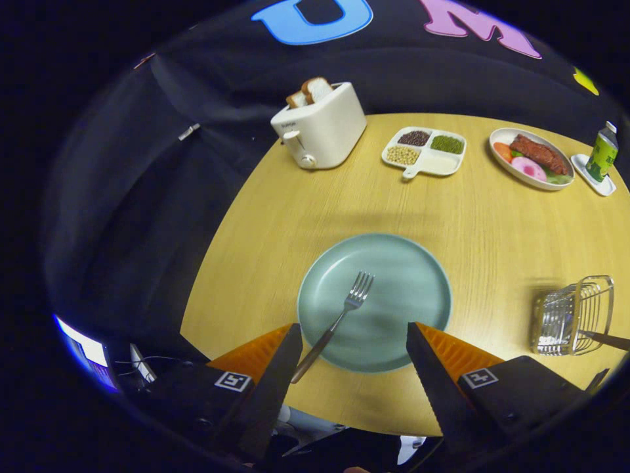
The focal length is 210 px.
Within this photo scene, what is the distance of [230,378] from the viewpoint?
6.7 cm

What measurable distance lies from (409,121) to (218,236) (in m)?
0.598

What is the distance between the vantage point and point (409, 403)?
0.172m

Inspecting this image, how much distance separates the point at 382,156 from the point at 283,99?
496 millimetres

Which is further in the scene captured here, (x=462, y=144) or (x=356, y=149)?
(x=356, y=149)

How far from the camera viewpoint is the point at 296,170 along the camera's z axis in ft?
1.674

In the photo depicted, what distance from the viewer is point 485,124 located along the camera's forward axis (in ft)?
1.141

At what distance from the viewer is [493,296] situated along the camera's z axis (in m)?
0.197

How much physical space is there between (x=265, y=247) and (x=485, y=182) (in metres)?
0.432

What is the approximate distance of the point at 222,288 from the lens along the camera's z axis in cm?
41.7

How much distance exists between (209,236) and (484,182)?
0.967 meters

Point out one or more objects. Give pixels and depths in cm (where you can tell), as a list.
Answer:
- plate (374, 302): 26.5 cm
- fork (338, 318): 26.8 cm
- can (602, 154)
- pale wooden counter (390, 203): 34.2 cm
- dark handle (609, 339)
- holder (572, 315)

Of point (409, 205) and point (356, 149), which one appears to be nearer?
point (409, 205)

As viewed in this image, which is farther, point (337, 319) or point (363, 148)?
point (363, 148)

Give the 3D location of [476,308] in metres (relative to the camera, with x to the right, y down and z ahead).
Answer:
(0.201, 0.106, 0.202)

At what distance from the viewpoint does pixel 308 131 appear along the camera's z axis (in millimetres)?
364

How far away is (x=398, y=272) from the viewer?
10.60 inches

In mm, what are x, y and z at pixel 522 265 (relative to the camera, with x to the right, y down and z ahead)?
(281, 44, 190)
